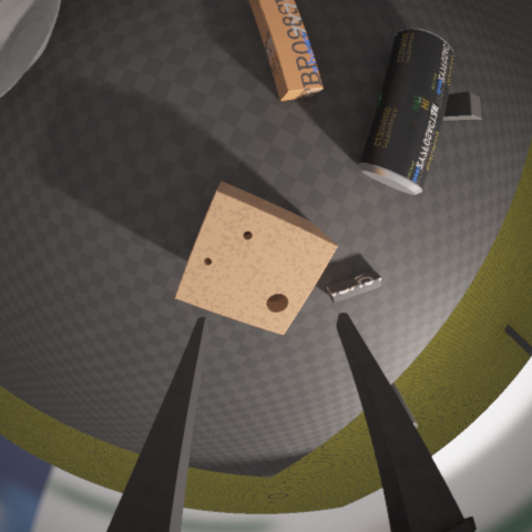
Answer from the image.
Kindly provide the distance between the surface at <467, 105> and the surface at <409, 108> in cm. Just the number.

7.0

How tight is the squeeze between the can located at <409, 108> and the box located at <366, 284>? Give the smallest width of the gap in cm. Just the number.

8.0

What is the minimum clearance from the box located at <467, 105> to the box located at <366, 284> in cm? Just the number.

16.3

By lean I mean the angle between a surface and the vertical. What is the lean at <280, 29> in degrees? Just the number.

90

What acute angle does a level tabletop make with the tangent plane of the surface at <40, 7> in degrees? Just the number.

43

